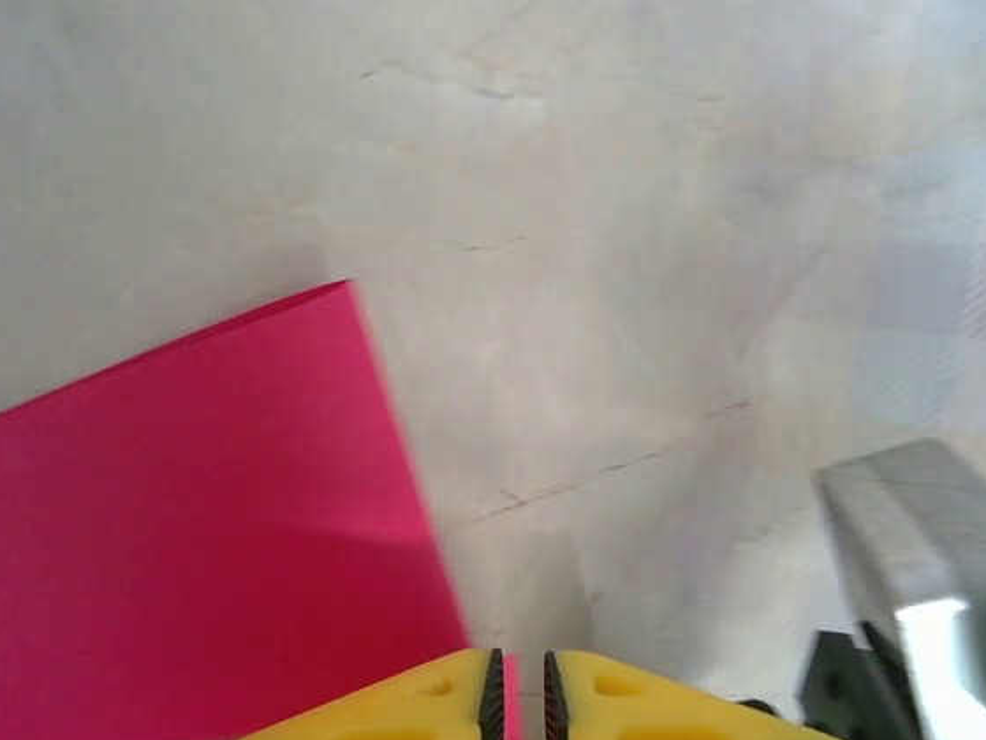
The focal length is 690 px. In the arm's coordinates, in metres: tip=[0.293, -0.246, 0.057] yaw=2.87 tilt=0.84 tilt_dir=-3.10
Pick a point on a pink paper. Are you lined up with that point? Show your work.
Pink paper: pixel (201, 555)
Going straight down, the gripper lands at: (371, 603)
Gap right in the image ≈ -0.026 m
Gap up in the image ≈ 0.017 m
Image right, in the arm's axes = (cos(yaw), sin(yaw)) = (cos(2.87), sin(2.87)) = (-0.963, 0.268)
Image up, in the arm's axes = (-sin(yaw), cos(yaw)) = (-0.268, -0.963)
Move = gap right × image right + gap up × image up = -0.026 × (-0.963, 0.268) + 0.017 × (-0.268, -0.963) = (0.020, -0.023) m
Target = tip + move = (0.293, -0.246) + (0.020, -0.023) = (0.313, -0.269) m
Length of the move = √(0.020² + (-0.023)²) = 0.030 m
Lined up (within 0.02 m)? 0.030 ≥ 0.02, so no
